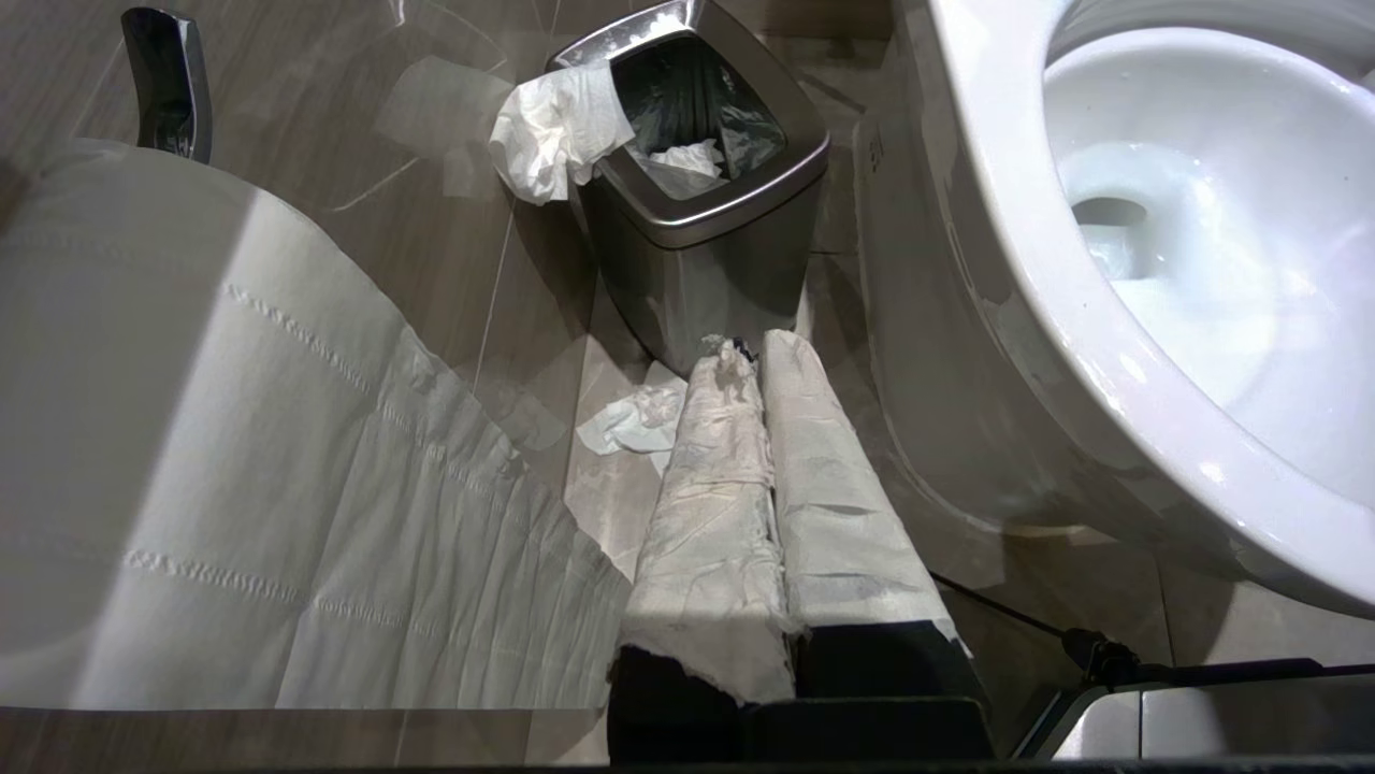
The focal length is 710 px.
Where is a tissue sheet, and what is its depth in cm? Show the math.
Position in the image: (293, 541)
Opposite edges: (314, 225), (314, 706)
Span in pixels = 706 - 225 = 481 px
True span: about 11.8 cm
Depth = focal length * true span / span in pixels = 710 * 11.8 / 481 = 17.4 cm
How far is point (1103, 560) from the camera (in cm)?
69.1
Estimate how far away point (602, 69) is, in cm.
54.4
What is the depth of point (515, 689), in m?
0.33
